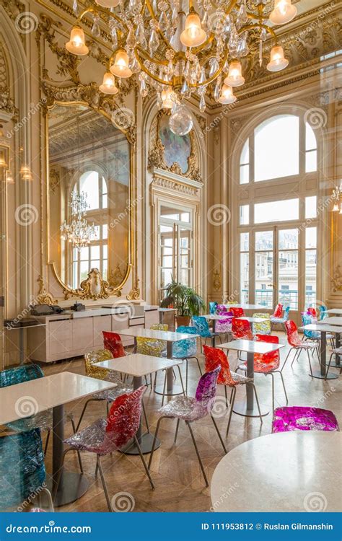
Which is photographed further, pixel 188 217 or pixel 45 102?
pixel 188 217

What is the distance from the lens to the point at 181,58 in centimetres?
324

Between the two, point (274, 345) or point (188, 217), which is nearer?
point (274, 345)

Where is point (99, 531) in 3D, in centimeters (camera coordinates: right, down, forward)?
(-28, 101, 131)

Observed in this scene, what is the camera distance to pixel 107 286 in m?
7.36

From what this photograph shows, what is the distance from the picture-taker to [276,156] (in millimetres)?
9906

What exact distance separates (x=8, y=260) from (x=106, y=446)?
14.1 feet

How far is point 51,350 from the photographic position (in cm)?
567

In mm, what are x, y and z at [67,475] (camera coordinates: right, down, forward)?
(-833, 1652, 2707)

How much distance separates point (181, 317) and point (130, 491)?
603 centimetres

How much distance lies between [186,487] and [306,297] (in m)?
7.64

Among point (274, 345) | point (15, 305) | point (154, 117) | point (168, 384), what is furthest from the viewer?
point (154, 117)

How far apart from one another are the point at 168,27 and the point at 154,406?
418cm

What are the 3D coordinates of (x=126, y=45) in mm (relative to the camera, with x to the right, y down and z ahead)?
(-432, -2197, 3277)

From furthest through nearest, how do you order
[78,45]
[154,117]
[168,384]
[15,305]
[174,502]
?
[154,117] > [15,305] > [168,384] > [78,45] > [174,502]

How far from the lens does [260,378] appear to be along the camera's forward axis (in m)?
5.34

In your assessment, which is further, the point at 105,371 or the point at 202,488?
the point at 105,371

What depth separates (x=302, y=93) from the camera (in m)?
9.20

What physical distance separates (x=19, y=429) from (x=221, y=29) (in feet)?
13.3

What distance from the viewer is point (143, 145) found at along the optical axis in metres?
8.37

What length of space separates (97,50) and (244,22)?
192 inches

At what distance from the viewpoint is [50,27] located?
6219 mm

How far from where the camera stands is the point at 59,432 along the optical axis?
2.55 metres
